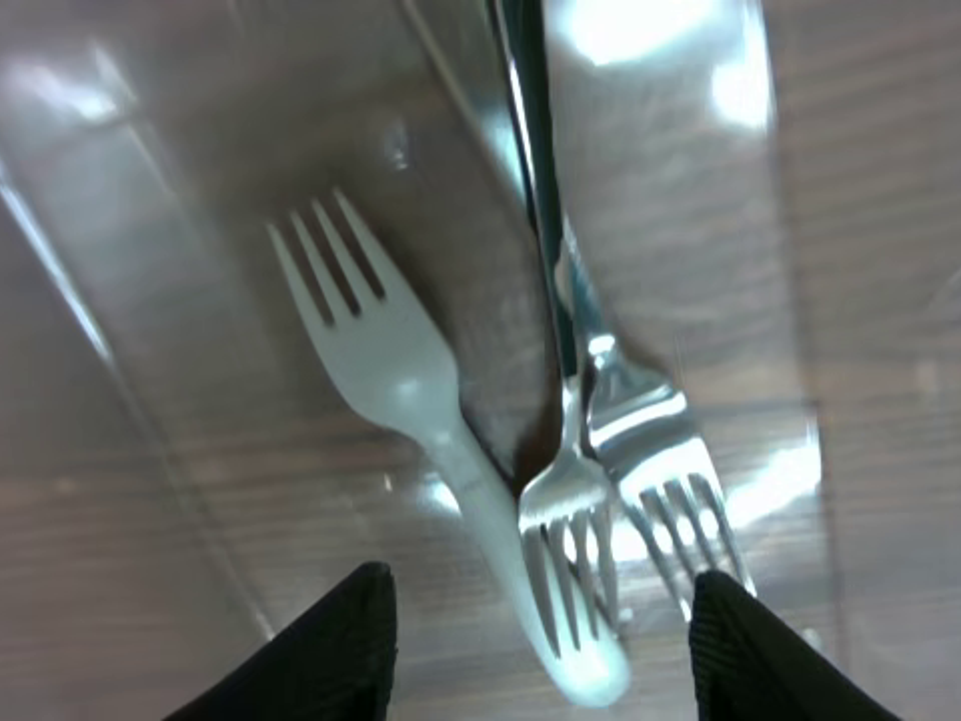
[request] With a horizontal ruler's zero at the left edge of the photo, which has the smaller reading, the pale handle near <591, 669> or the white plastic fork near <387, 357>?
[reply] The white plastic fork
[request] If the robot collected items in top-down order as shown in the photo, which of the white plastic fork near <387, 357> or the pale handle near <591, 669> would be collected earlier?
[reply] The white plastic fork
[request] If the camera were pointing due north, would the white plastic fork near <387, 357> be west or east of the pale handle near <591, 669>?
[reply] West
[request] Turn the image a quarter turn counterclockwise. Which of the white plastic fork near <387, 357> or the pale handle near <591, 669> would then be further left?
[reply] The white plastic fork
